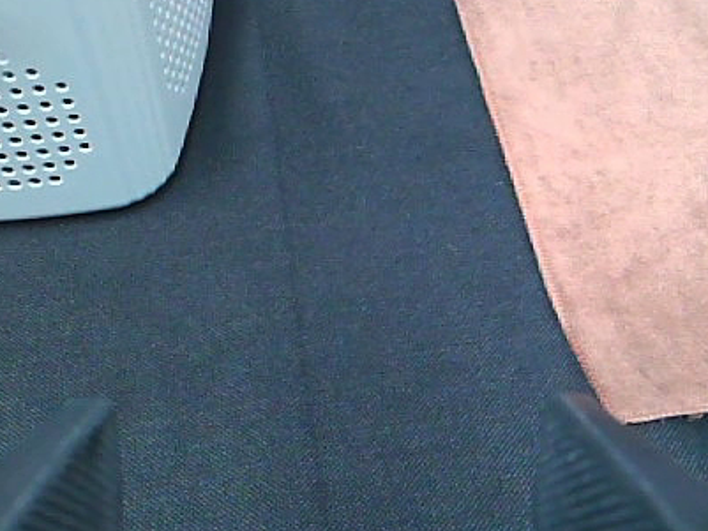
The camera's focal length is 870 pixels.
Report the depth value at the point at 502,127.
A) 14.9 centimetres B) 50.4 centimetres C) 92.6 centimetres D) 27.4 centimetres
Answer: B
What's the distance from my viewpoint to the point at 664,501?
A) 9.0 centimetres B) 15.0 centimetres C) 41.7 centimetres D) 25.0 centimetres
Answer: A
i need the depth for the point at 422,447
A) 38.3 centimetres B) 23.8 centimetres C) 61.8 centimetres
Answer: A
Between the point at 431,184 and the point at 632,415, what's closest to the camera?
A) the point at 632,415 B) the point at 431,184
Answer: A
